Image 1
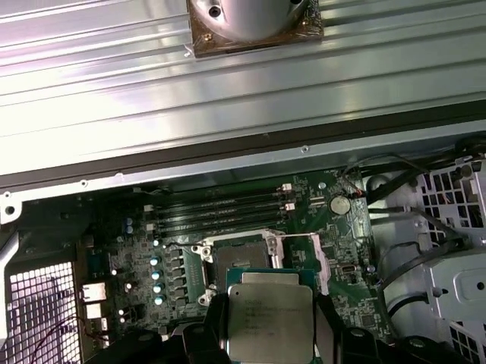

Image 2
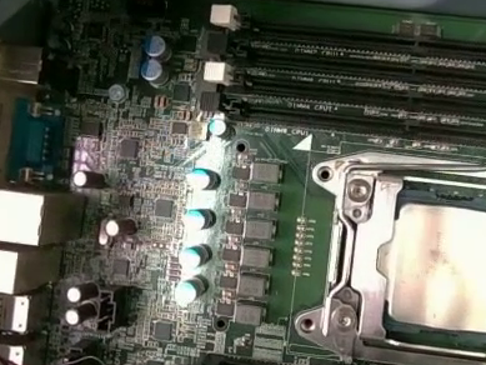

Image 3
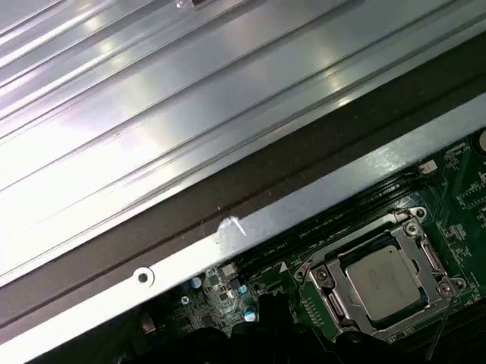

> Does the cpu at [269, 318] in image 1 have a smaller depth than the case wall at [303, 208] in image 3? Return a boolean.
False
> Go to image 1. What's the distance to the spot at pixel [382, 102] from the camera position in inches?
13.6
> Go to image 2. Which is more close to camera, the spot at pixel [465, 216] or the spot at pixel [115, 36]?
spot at pixel [465, 216]
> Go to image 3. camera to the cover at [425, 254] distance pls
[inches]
8.0
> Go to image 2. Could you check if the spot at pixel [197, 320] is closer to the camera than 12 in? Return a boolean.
True
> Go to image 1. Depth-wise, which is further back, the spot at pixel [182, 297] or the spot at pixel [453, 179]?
spot at pixel [182, 297]
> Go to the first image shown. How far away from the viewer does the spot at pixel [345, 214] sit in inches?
12.7
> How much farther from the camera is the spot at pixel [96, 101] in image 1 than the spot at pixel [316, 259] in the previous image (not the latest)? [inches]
7.5
